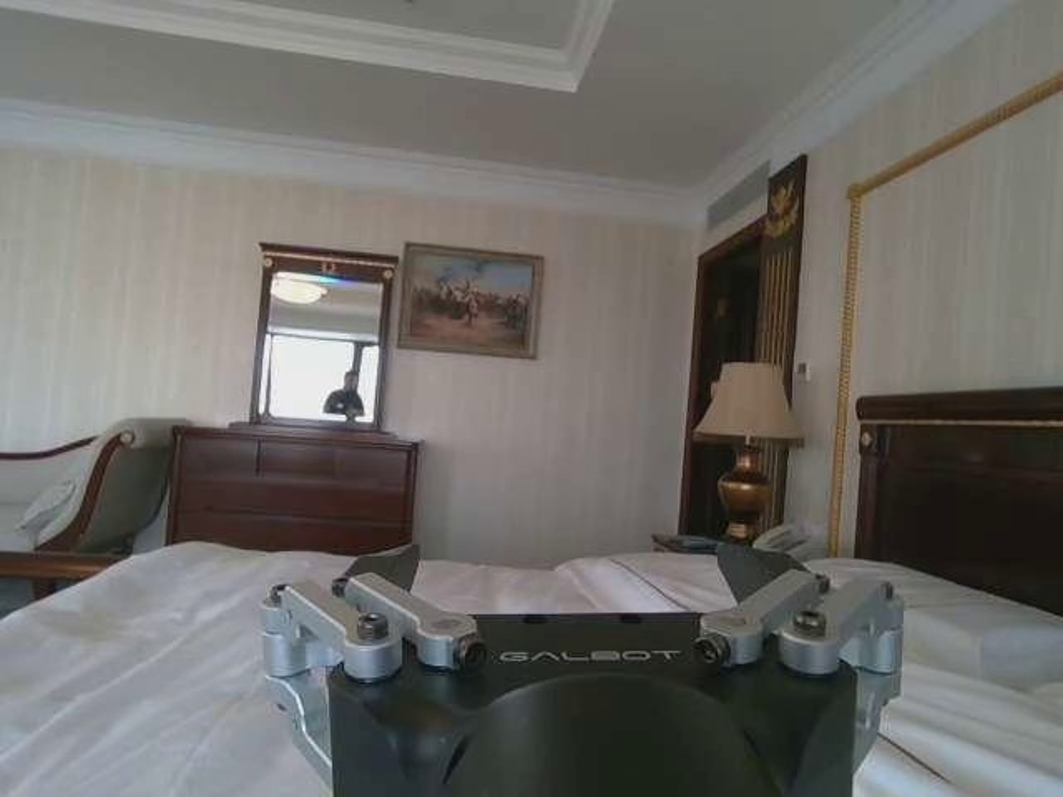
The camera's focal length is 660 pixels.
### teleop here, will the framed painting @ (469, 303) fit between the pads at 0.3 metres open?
No

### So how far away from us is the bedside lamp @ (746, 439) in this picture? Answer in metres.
About 2.573 metres.

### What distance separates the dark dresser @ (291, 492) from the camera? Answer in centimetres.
Maybe 314.3 centimetres.

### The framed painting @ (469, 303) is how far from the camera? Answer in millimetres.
Looks like 3744 millimetres.

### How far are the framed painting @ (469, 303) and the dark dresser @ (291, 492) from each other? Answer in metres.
Somewhere around 1.416 metres.

